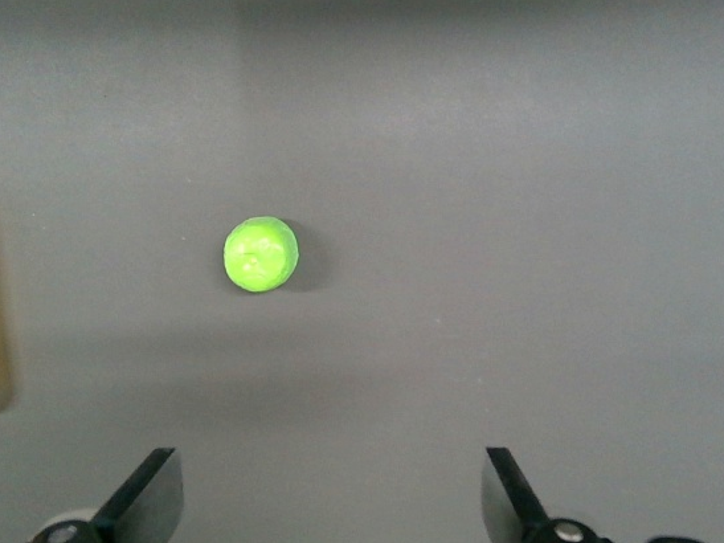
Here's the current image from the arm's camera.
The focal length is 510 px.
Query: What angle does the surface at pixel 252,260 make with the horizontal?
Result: 2 degrees
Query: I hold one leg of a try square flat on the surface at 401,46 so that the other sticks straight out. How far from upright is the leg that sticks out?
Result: 0 degrees
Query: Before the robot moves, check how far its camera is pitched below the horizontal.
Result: 80 degrees
